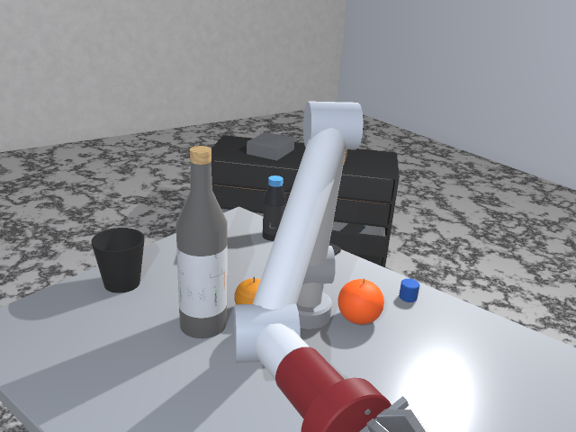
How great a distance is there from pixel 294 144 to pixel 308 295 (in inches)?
62.31

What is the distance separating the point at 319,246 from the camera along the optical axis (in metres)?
0.819

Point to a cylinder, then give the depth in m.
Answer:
(409,290), 0.963 m

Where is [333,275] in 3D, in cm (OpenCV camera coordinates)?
(7.2, 9.5, 85.4)

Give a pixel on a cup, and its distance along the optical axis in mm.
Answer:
(119,264), 915 mm

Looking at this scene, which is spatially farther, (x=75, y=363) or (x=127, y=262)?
(x=127, y=262)

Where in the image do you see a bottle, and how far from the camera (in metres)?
(202, 254), 0.785 metres

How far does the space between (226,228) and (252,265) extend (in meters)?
0.272

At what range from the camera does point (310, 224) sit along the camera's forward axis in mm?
629

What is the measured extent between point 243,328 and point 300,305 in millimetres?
335

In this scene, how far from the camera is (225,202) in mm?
2249

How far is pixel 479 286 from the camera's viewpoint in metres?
2.434

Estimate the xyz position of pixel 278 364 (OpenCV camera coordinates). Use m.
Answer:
(-0.009, 0.144, 0.522)

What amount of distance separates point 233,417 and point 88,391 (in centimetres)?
20.5

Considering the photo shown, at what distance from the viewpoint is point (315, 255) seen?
0.831 metres

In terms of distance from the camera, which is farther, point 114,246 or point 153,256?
point 153,256

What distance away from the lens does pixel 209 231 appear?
2.540 feet

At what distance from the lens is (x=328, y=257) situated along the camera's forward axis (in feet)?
2.793

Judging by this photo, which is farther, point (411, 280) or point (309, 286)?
point (411, 280)

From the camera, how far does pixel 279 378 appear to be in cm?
51.4
